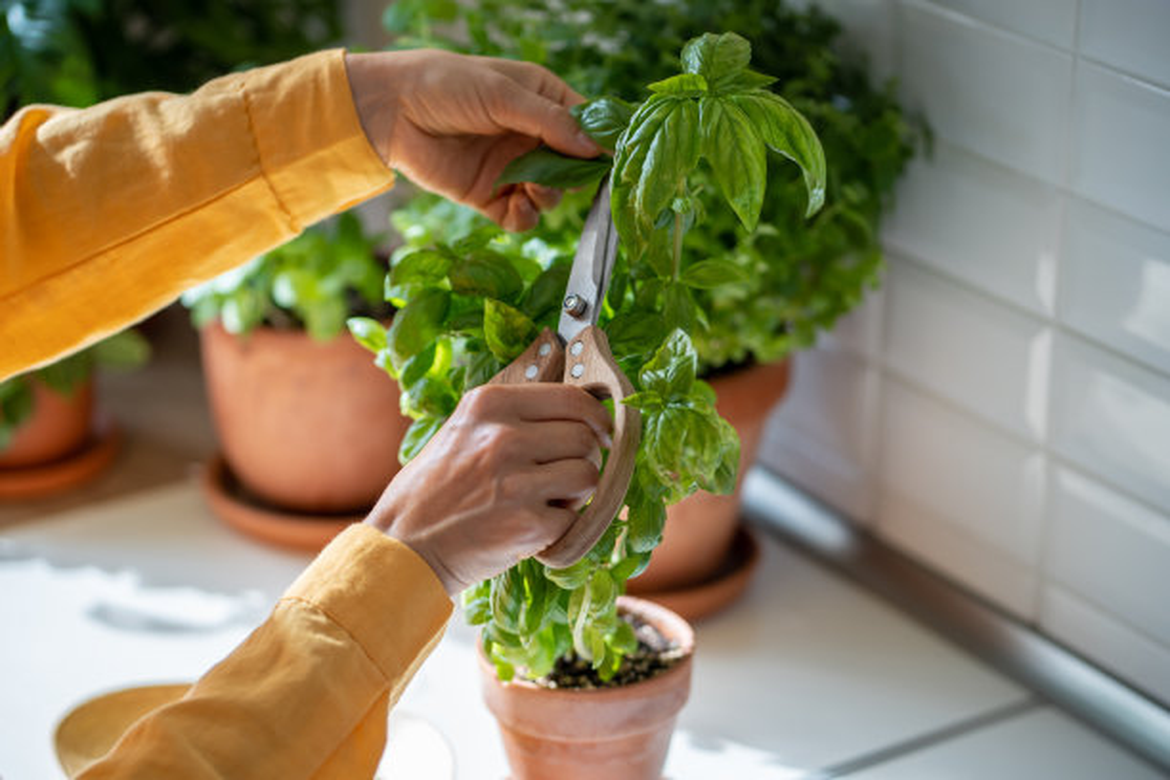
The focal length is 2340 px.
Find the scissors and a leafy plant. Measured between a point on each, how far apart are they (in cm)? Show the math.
Scissors: at (589, 375), depth ≈ 115.3 cm
Leafy plant: at (637, 320), depth ≈ 120.5 cm
Difference in the image plane ≈ 3.8 cm
Depth difference = 120.5 - 115.3 = 5.2 cm
Distance = √(difference in the image plane² + depth difference²) = √(3.8² + 5.2²) = 6.4 cm
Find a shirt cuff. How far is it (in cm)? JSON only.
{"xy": [312, 136], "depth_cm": 129.4}
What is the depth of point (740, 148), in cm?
111.9
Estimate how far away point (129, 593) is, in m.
1.582
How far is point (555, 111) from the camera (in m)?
1.232
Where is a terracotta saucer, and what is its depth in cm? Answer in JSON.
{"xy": [268, 515], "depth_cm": 164.5}
